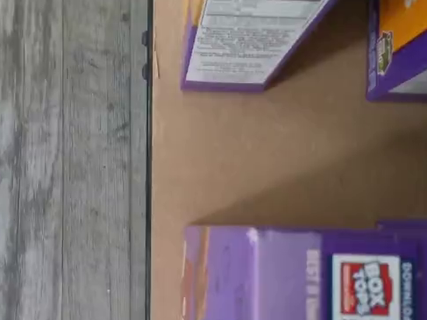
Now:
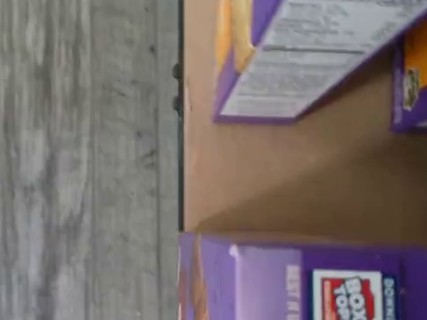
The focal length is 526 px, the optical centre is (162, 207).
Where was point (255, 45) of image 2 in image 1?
out of view
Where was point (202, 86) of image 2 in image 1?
[170, 52]
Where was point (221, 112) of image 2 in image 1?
[187, 78]
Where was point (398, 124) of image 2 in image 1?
[373, 90]
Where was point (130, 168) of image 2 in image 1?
[101, 142]
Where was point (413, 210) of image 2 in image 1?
[386, 183]
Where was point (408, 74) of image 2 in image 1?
[382, 37]
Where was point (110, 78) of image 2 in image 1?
[82, 48]
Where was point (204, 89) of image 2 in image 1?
[173, 56]
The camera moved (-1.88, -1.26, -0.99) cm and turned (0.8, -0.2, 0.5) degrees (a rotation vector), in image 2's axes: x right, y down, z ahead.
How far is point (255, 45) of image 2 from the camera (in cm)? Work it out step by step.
Same point in image 1: out of view, so can't triangulate
Estimated depth ~ 18.4 cm
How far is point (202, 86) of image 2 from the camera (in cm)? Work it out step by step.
Same point in image 1: (170, 52)
Lens distortion: small
With the camera's turn undone = (170, 52) rotated by (-0.8, 0.2, -0.5) degrees = (170, 60)
Disparity in x = 170 - 202 = -32 px
Pixels from centre = 170 - 162 = 8 px
Depth = (focal length * move right - pixels from centre * move ahead) / disparity = (526 * (-1.88) - 8 * (-0.99)) / (-32) = (-988.88 - (-7.92)) / (-32) = -980.96 / (-32) = 30.7 cm
